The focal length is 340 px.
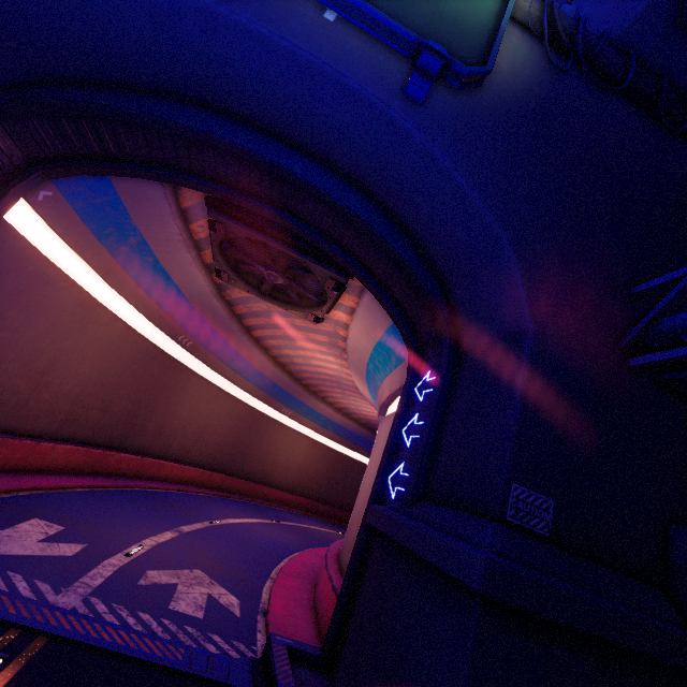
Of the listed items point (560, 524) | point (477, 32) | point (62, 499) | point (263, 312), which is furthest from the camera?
point (263, 312)

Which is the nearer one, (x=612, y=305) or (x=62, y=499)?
(x=612, y=305)

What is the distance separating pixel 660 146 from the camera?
1047cm

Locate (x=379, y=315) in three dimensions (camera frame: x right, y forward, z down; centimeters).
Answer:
(143, 1364, -113)

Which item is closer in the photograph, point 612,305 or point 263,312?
point 612,305

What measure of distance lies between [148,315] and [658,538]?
21433mm

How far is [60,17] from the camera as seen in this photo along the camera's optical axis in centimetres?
719

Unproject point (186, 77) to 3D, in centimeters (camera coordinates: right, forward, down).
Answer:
(-393, 859, -664)

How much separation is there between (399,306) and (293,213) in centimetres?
475

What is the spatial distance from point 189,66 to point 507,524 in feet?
39.4

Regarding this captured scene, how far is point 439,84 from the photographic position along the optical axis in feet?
27.4

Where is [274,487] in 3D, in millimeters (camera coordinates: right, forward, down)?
(-7376, 36594, 15381)

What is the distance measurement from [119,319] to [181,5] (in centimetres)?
1417

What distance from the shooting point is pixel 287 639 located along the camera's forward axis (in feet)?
28.4

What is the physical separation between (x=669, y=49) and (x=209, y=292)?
20.2 m

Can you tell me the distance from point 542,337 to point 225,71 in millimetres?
9577

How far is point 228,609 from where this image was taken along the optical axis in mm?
10000

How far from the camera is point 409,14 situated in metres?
7.71

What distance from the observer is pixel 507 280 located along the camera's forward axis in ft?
25.5

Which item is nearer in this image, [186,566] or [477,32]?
[477,32]

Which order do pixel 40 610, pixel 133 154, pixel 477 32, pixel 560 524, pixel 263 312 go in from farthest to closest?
pixel 263 312
pixel 133 154
pixel 477 32
pixel 40 610
pixel 560 524

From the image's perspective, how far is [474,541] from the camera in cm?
549

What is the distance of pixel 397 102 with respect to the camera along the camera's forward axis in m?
7.77
